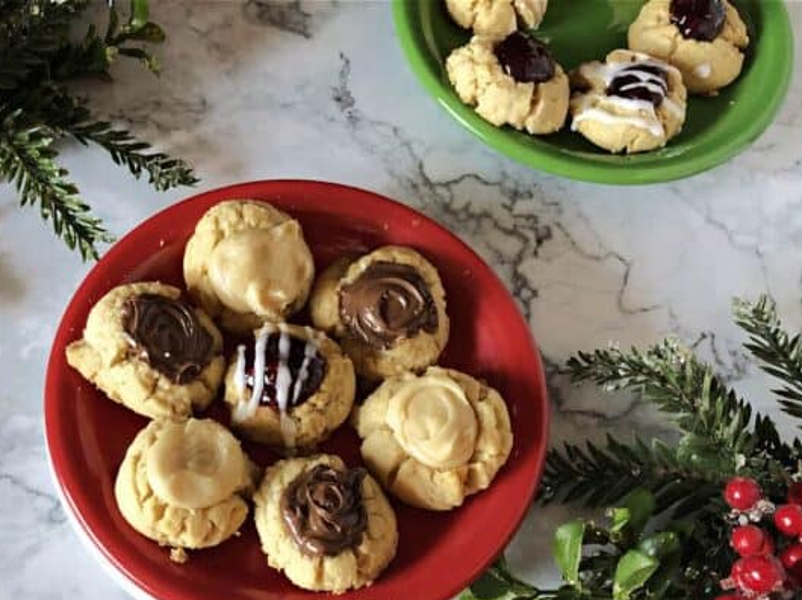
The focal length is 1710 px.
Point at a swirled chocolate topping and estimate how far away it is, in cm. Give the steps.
Pixel: (388, 304)
Edge pixels: (339, 307), (435, 303)
Apparent size = √((435 − 339)² + (307 − 303)²) = 96 px
Actual size ≈ 3.5 cm
Depth = focal length × actual size / apparent size = 1710 × 3.5 / 96 = 62.3 cm
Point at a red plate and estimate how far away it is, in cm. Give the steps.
Pixel: (241, 561)
Edge pixels: (68, 507), (540, 366)
Apparent size = √((540 − 68)² + (507 − 366)²) = 493 px
Actual size ≈ 18.1 cm
Depth = focal length × actual size / apparent size = 1710 × 18.1 / 493 = 62.8 cm
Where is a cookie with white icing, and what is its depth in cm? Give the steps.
Pixel: (435, 437)
Edge pixels: (359, 434), (512, 439)
Apparent size = √((512 − 359)² + (439 − 434)²) = 153 px
Actual size ≈ 5.6 cm
Depth = focal length × actual size / apparent size = 1710 × 5.6 / 153 = 62.6 cm
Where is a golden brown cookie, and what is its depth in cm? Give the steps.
Pixel: (150, 351)
Edge pixels: (87, 322), (220, 381)
Apparent size = √((220 − 87)² + (381 − 322)²) = 145 px
Actual size ≈ 5.3 cm
Depth = focal length × actual size / apparent size = 1710 × 5.3 / 145 = 62.5 cm
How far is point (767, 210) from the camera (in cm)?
73.8
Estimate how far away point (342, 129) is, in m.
0.73
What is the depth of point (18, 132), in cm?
66.9
